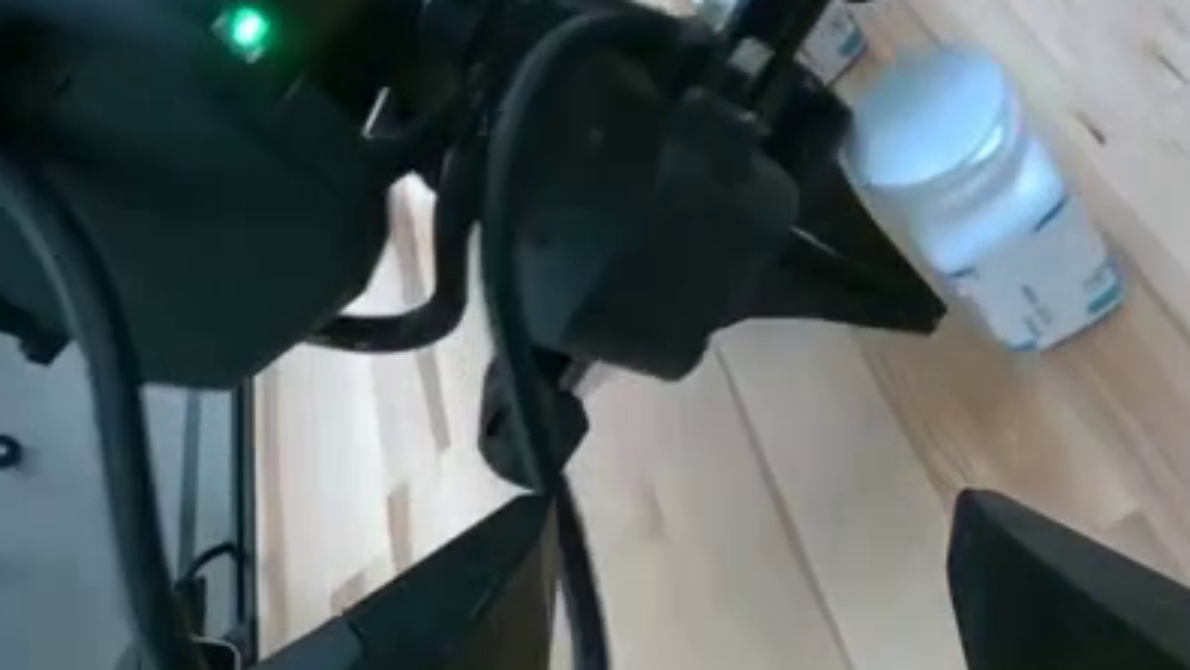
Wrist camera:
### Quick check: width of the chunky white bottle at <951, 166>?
3.6 cm.

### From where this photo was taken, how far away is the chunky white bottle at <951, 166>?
21.5 cm.

